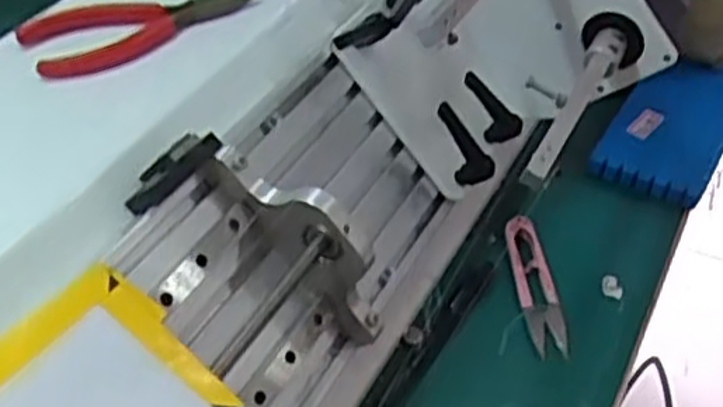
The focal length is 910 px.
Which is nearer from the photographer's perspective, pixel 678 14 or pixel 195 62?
pixel 195 62

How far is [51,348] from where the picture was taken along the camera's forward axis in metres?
0.335

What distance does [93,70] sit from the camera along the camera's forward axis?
470mm

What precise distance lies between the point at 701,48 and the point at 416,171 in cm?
29.4

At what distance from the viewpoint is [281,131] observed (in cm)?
46.4

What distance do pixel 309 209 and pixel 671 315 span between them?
121.9 cm

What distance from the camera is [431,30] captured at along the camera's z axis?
40.8 centimetres

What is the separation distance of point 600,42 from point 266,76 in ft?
0.615

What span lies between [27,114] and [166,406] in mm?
184

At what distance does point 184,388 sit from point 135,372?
0.75 inches

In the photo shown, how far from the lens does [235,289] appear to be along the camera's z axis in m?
0.421

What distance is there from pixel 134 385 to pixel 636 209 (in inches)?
15.07

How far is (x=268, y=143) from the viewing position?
46.4cm

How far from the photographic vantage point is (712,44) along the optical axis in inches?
26.93

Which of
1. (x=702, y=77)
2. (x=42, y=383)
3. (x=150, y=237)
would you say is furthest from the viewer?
(x=702, y=77)

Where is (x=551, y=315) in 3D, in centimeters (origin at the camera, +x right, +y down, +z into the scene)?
(11.0, 6.5, 52.4)

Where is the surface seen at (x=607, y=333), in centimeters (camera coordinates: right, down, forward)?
(14.3, 7.6, 52.0)

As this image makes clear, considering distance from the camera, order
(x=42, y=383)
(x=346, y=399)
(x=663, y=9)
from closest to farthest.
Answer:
(x=42, y=383), (x=346, y=399), (x=663, y=9)

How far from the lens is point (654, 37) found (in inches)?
19.27

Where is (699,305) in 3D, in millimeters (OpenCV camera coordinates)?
(571, 172, 1496)

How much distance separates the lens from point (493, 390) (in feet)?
1.586

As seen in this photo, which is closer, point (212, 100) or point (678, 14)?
point (212, 100)

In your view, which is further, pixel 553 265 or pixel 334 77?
pixel 553 265
